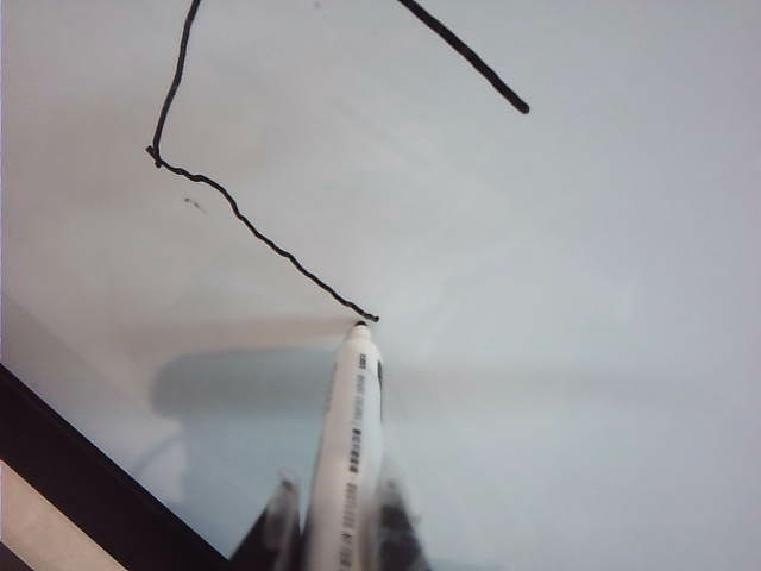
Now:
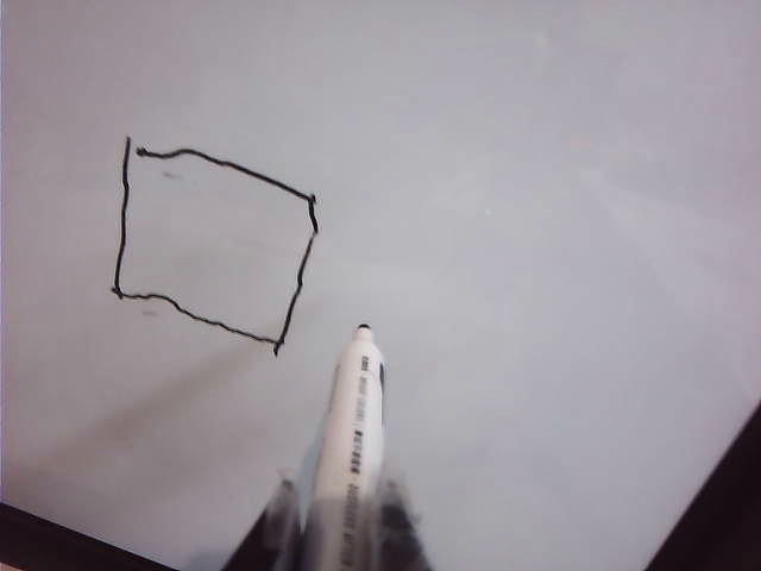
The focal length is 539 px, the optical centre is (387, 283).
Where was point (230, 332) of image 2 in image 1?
[300, 272]
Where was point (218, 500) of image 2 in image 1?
[227, 460]
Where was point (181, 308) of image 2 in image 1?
[239, 212]
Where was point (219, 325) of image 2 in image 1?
[287, 257]
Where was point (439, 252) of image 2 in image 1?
[729, 283]
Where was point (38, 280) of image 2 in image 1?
[53, 99]
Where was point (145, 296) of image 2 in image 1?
[192, 176]
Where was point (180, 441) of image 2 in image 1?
[197, 378]
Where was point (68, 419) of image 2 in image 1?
[68, 295]
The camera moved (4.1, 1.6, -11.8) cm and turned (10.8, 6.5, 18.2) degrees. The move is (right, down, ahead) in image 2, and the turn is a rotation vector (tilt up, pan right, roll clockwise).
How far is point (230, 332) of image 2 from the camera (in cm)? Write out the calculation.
Match in image 1: (300, 272)
Lens distortion: small
With the camera's turn undone = (300, 272) rotated by (-10.8, -6.5, -18.2) degrees = (252, 413)
Disparity in y = 413 − 332 = 81 px
Pixels from centre = 413 − 283 = 130 px
Depth = (focal length × move down − pixels from centre × move ahead) / disparity = (539 × 1.6 − 130 × (-11.8)) / 81 = (862.4 − (-1534)) / 81 = 2396.4 / 81 = 29.6 cm
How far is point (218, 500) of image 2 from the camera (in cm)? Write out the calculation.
Match in image 1: (227, 460)
Lens distortion: small
With the camera's turn undone = (227, 460) rotated by (-10.8, -6.5, -18.2) degrees = (230, 649)
Disparity in y = 649 − 500 = 149 px
Pixels from centre = 649 − 283 = 366 px
Depth = (focal length × move down − pixels from centre × move ahead) / disparity = (539 × 1.6 − 366 × (-11.8)) / 149 = (862.4 − (-4318.8)) / 149 = 5181.2 / 149 = 34.8 cm
